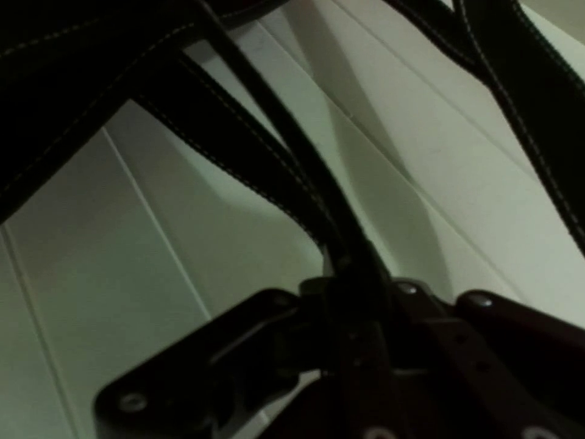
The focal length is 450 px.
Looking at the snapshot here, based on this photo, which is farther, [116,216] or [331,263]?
[116,216]

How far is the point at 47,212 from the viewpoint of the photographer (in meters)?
0.255

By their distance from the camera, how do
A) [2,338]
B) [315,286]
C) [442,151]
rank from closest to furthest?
1. [315,286]
2. [2,338]
3. [442,151]

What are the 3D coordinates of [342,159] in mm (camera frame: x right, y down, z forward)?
(35, -42, 315)

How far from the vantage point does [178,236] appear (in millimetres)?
259

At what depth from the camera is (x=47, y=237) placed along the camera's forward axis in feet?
0.808

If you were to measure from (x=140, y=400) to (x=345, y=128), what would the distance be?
276mm

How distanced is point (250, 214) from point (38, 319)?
0.129m

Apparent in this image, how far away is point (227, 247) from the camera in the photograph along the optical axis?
0.855 feet

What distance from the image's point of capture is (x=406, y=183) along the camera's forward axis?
0.311m

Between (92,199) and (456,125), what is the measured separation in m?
0.266

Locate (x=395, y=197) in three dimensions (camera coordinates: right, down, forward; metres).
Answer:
(0.069, -0.015, 0.304)

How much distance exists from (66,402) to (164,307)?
0.063 metres

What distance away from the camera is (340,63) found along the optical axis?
369 mm

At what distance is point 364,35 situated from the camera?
39.3cm

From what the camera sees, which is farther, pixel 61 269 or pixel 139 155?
pixel 139 155

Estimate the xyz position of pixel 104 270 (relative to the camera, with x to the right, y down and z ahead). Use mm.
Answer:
(-104, 28, 241)

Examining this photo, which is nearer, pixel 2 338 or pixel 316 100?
pixel 2 338

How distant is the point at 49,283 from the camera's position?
23.3 cm

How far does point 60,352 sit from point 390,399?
194 mm

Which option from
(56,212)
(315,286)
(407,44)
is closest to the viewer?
(315,286)

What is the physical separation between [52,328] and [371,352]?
19.0 cm

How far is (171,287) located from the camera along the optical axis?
242mm
